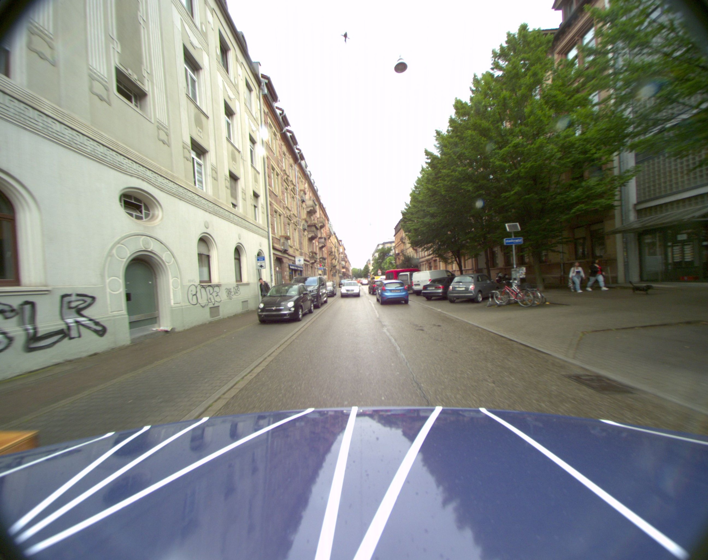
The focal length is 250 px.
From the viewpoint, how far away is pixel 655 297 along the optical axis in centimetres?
944

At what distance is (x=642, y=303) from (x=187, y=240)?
54.2ft

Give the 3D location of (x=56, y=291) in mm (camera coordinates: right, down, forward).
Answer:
(-6197, 174, 5153)

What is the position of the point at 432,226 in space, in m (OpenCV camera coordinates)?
(5.54, -4.01, 17.83)

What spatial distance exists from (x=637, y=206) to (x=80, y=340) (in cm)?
2184

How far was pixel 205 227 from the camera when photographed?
10.3 meters

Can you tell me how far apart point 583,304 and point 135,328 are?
15.5 metres

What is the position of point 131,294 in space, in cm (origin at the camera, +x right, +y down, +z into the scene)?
(-639, 33, 709)

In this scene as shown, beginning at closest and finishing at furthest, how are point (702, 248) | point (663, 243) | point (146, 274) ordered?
point (146, 274)
point (702, 248)
point (663, 243)

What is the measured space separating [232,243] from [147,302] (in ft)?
17.8

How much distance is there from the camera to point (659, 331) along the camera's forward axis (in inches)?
229

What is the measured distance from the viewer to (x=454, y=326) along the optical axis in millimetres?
8225

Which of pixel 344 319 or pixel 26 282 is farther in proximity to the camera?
pixel 344 319

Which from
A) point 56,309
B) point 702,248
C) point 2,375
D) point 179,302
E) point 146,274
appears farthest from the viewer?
point 702,248

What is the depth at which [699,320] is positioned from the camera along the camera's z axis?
628cm

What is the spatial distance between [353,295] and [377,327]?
1344cm

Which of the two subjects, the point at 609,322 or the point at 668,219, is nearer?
the point at 609,322

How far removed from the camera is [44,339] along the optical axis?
4.83m

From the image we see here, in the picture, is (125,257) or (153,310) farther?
(153,310)

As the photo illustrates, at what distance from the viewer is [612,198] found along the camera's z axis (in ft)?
35.9

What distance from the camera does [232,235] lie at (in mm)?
12650

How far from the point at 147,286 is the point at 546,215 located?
1885 cm

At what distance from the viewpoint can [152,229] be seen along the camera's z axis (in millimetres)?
7656
